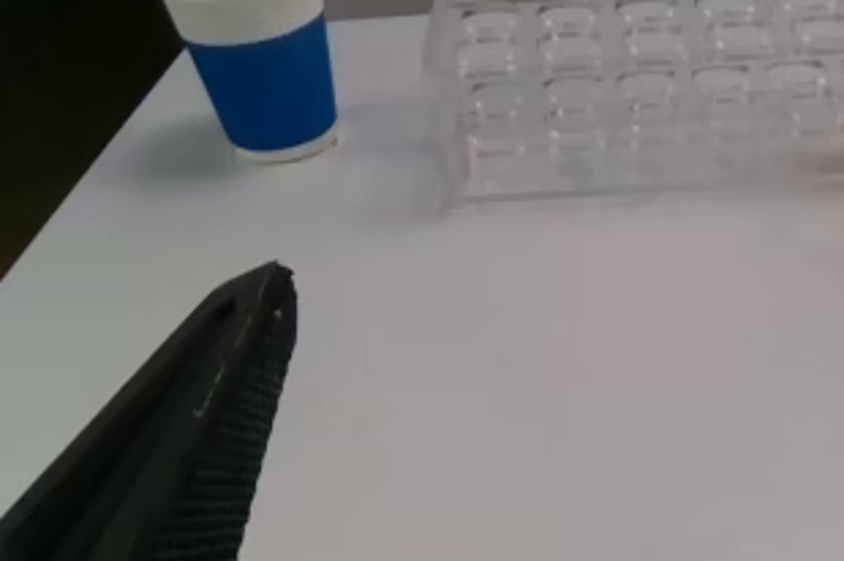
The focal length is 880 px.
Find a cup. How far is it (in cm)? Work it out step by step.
Pixel: (251, 31)
Endpoints: (194, 61), (327, 47)
Apparent span = √((327 − 194)² + (61 − 47)²) = 134 px
Physical span ≈ 6.3 cm
Depth = focal length × physical span ÷ apparent span = 880 × 6.3 ÷ 134 = 41.4 cm
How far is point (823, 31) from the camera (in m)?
0.381
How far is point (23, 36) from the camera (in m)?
2.719
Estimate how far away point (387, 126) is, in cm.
48.4
